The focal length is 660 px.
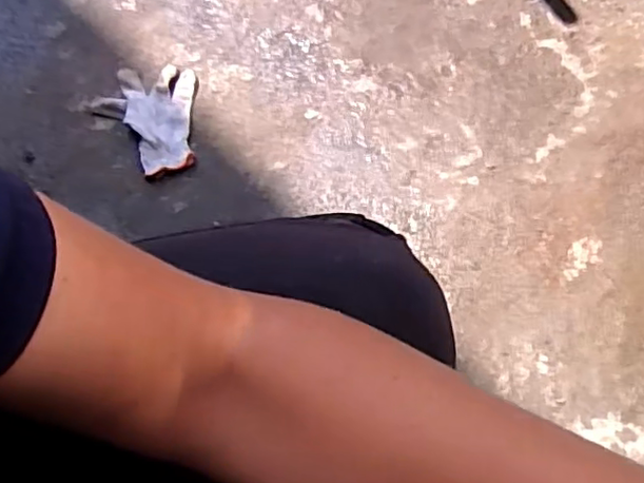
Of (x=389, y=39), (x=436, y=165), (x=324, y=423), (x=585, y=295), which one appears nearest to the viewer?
(x=324, y=423)

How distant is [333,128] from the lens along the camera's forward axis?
0.855m

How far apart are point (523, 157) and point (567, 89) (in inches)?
4.79

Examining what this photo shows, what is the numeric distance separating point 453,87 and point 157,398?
0.703 meters

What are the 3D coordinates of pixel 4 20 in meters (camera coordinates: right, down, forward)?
(-0.461, -0.321, 0.971)

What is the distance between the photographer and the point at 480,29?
35.70 inches

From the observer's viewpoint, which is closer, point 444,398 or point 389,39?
point 444,398

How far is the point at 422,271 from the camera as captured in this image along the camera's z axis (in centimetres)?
41.7

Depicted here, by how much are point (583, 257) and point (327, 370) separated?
57.2cm

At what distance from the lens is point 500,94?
33.96 inches

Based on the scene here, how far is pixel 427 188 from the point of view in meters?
0.818

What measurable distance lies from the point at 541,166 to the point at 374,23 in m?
0.308

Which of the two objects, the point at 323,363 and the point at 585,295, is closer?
the point at 323,363

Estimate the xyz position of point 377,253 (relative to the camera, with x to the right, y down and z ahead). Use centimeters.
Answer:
(3.6, 0.8, 42.0)

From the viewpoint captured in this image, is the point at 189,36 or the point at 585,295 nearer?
the point at 585,295

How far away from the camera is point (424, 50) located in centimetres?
90.0

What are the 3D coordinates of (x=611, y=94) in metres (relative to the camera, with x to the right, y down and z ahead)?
(0.380, -0.193, 0.856)

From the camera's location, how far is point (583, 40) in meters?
0.883

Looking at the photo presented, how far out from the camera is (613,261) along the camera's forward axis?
2.512 feet

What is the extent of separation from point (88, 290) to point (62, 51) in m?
0.782

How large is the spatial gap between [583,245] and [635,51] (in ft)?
0.993

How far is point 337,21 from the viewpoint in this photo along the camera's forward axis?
0.927 metres

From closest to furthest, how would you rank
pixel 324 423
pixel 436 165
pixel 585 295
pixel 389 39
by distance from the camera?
pixel 324 423 < pixel 585 295 < pixel 436 165 < pixel 389 39
